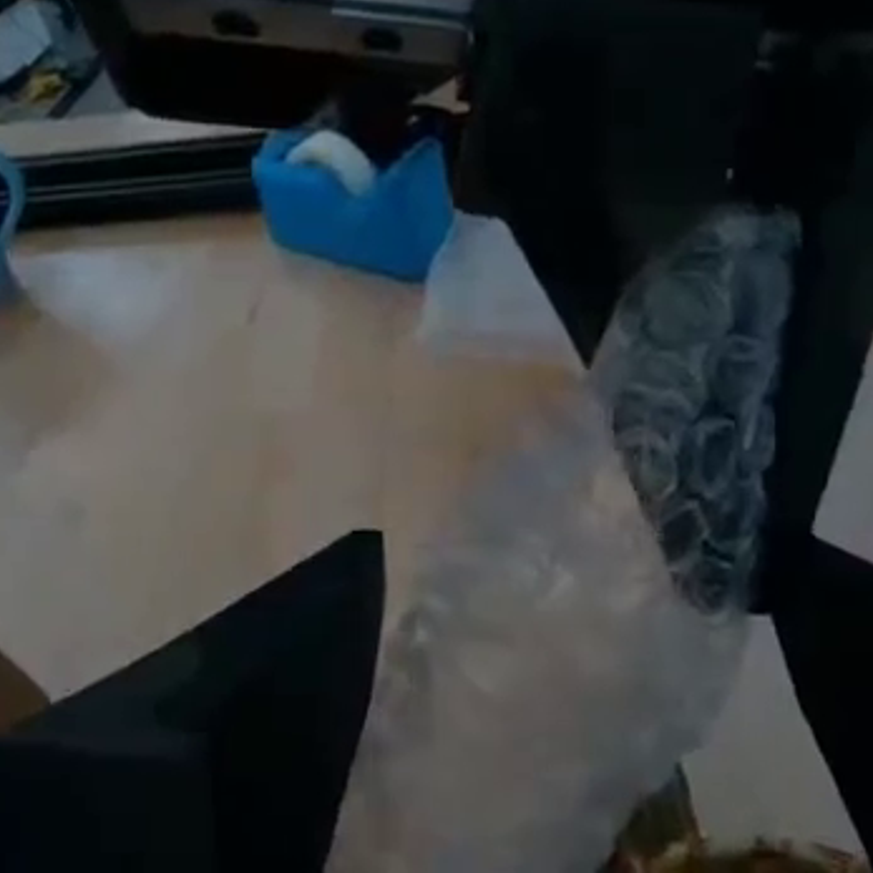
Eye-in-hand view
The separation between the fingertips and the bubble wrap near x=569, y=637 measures 1.0 centimeters.
